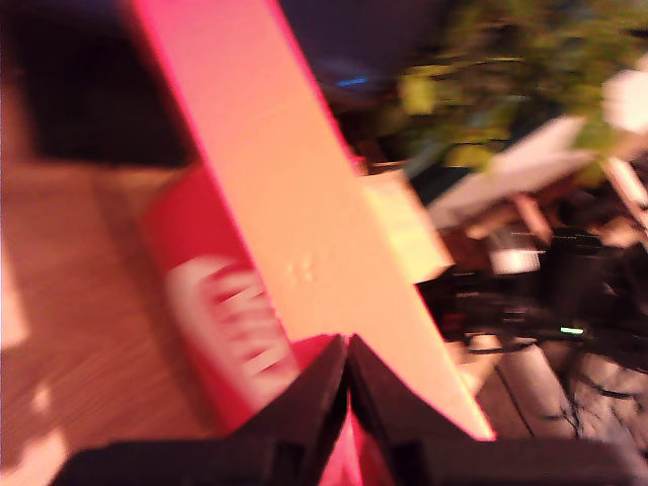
1. Checking: how far is the spot at x=140, y=458 from my camera right now? Round it.
Around 0.06 m.
2. From the spot at x=499, y=271, how far is the spot at x=140, y=458? Round it.
Around 0.46 m.
3. Is it the case that the spot at x=499, y=271 lies farther from the camera than the spot at x=241, y=209?
Yes.
4. What's the depth to the spot at x=122, y=191? Round it.
Around 0.42 m.
5. Give an estimate of the distance between the spot at x=563, y=305 and the spot at x=157, y=327. Round it.
Around 0.37 m.
6. I'd like the distance from the camera to the spot at x=157, y=327. Round it.
Around 0.39 m.
7. Depth to the spot at x=138, y=218, please. Round it.
Around 0.42 m.
